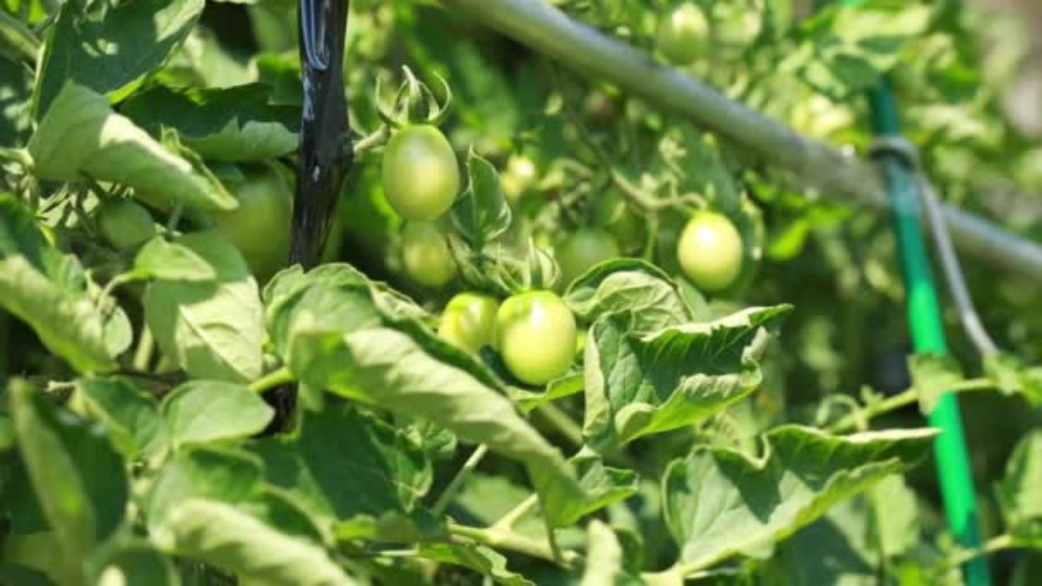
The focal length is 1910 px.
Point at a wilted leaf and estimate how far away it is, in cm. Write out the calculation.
Pixel: (773, 487)
Edge pixels: (667, 521), (934, 432)
Size in the image = sqrt((934 - 667)**2 + (521 - 432)**2) = 281 px
Physical size ~ 10.5 cm
Distance = focal length * physical size / size in the image = 1910 * 10.5 / 281 = 71.4 cm
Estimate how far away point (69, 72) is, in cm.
65.8
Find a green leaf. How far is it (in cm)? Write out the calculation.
Pixel: (434, 400)
Edge pixels: (297, 334), (581, 492)
Size in the image = sqrt((581 - 297)**2 + (492 - 334)**2) = 325 px
Physical size ~ 10.0 cm
Distance = focal length * physical size / size in the image = 1910 * 10.0 / 325 = 58.8 cm
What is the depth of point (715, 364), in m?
0.68
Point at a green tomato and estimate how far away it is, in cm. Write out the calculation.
Pixel: (259, 220)
Edge pixels: (259, 167), (261, 280)
Size in the image = sqrt((261 - 259)**2 + (280 - 167)**2) = 113 px
Physical size ~ 4.2 cm
Distance = focal length * physical size / size in the image = 1910 * 4.2 / 113 = 71.0 cm
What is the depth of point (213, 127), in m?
0.68
